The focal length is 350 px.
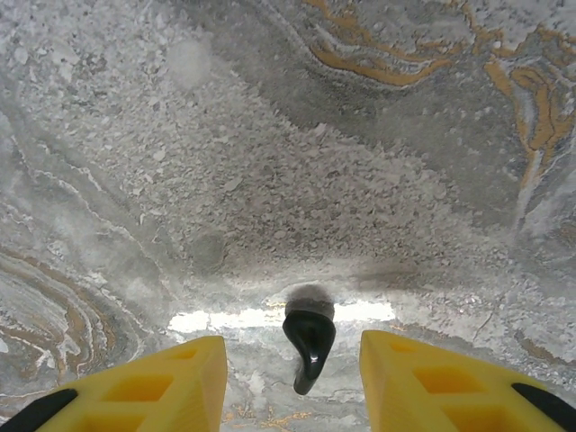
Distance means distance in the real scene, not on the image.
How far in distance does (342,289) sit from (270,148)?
4.9 centimetres

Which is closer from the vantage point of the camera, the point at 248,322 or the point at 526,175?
the point at 526,175

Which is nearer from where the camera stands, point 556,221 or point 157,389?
point 157,389

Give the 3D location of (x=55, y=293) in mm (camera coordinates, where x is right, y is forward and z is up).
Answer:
(-80, 120, -27)

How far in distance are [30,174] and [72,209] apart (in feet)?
0.053

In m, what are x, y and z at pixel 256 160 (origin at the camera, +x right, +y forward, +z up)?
(-0.009, 0.101, 0.016)

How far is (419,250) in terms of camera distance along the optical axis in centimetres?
10.5

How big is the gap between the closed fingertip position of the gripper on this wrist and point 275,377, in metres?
0.037

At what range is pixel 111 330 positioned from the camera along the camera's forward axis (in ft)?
0.401

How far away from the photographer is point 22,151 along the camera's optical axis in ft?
0.346

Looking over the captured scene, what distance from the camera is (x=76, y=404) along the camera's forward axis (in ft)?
0.198

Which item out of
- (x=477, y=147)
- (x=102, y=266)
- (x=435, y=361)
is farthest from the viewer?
(x=102, y=266)

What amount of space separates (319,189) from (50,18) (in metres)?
0.086

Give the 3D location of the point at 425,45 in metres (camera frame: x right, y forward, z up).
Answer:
(0.035, 0.089, 0.043)

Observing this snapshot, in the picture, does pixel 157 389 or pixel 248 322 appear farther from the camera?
pixel 248 322

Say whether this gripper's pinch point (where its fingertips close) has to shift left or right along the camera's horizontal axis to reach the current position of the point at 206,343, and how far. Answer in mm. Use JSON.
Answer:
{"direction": "left", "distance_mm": 21}

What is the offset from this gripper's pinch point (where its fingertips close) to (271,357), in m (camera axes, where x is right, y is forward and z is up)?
(-0.007, 0.027, -0.013)

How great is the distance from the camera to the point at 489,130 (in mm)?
93

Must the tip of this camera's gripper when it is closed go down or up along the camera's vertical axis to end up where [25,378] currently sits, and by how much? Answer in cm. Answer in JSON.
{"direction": "down", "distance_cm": 2.6}

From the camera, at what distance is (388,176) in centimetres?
9.9

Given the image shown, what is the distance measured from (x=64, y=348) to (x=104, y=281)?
0.114 ft

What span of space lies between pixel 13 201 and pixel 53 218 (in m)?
0.014

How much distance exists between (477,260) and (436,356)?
43 mm

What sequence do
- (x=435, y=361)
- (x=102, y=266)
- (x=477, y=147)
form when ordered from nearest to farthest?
1. (x=435, y=361)
2. (x=477, y=147)
3. (x=102, y=266)

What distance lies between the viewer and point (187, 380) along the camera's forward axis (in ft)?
0.221

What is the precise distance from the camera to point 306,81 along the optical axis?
9.3 centimetres

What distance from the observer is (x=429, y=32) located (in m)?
0.088
